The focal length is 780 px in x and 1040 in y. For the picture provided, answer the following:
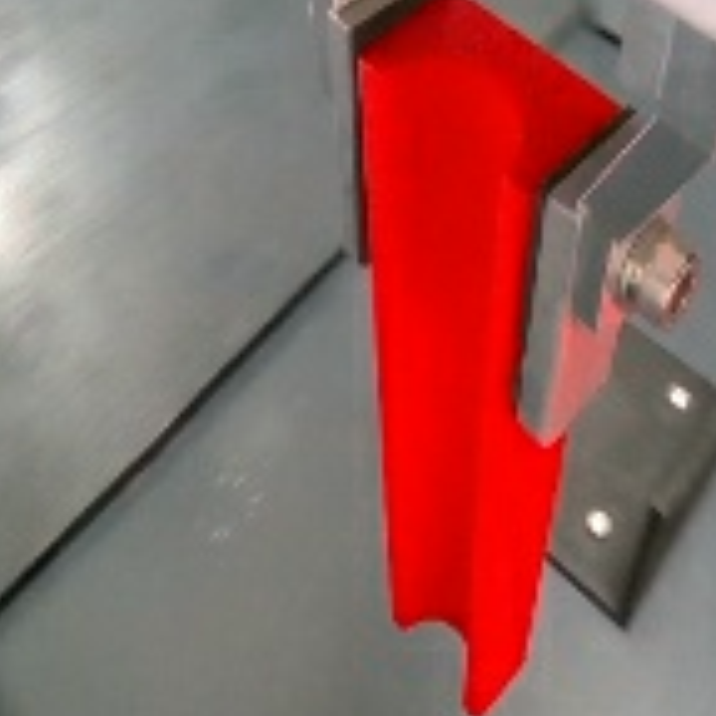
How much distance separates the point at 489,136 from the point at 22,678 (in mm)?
316

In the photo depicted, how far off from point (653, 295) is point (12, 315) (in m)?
0.34

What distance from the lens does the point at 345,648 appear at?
350 millimetres

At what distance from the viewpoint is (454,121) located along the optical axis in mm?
133

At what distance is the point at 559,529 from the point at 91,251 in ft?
0.82

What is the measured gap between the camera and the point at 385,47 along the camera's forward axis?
0.14m

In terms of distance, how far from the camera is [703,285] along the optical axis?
0.45 meters

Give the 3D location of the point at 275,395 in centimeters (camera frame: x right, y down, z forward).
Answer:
(-4.4, 1.6, 42.7)

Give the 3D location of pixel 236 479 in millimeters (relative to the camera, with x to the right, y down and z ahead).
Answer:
(-62, 47, 402)

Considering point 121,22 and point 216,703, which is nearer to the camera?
point 216,703

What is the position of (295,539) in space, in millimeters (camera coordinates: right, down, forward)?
(-30, 67, 381)

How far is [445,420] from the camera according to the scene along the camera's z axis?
0.18m

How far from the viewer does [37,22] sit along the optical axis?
15.71 inches

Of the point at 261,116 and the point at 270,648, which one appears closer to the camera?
the point at 270,648

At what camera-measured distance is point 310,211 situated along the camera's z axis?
1.504 ft

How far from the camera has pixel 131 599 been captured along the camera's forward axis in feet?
1.22

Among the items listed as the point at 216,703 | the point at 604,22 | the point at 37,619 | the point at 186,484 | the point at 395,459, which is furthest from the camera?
the point at 604,22

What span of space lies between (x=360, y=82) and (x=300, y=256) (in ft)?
1.04

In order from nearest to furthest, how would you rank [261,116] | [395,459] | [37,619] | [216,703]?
[395,459] < [216,703] < [37,619] < [261,116]

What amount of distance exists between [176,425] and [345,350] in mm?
96

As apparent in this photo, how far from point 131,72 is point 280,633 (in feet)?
0.74

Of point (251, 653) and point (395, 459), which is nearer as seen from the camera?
point (395, 459)

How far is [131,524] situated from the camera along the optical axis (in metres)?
0.39
